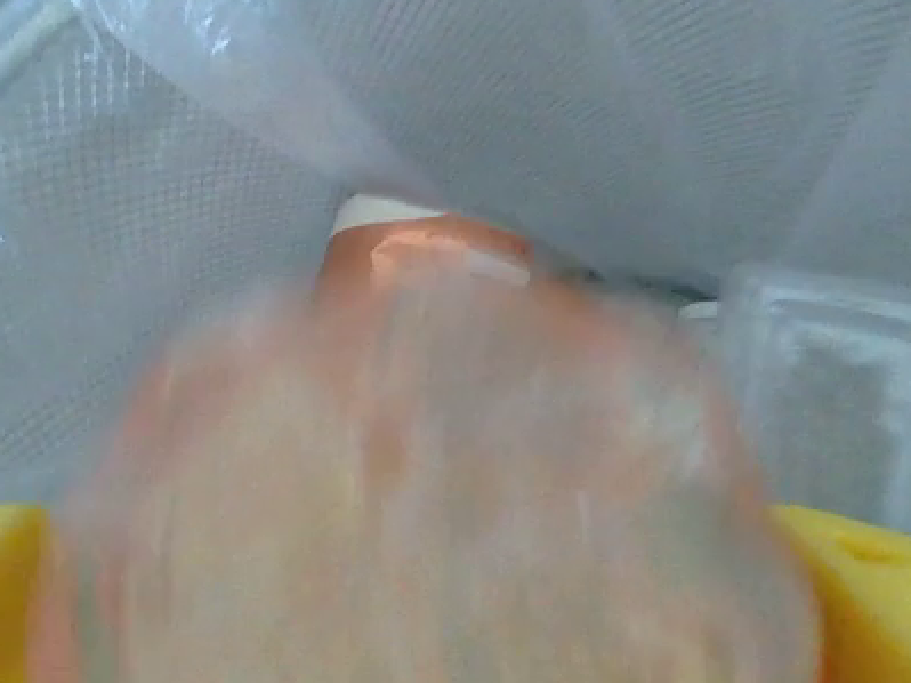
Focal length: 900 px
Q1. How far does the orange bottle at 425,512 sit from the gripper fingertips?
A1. 2.5 centimeters from the fingertips.

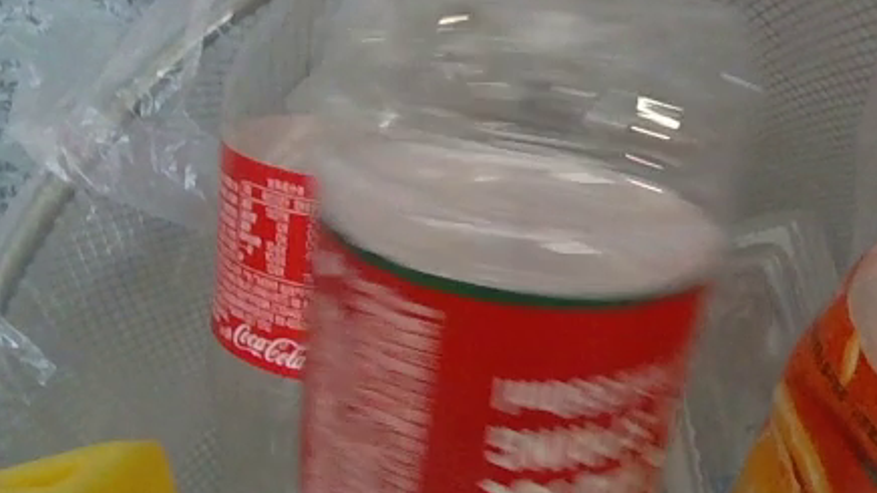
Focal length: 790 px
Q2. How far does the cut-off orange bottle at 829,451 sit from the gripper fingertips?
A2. 4.8 centimeters from the fingertips.

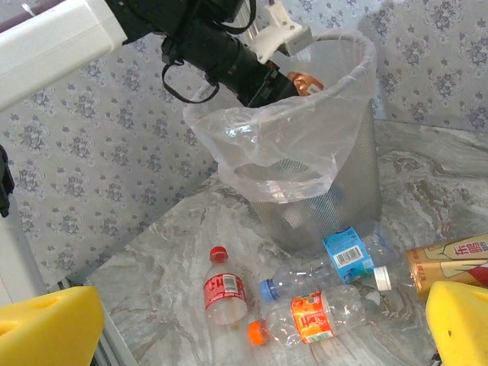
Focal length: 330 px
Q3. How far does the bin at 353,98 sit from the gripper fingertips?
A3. 32.9 centimeters from the fingertips.

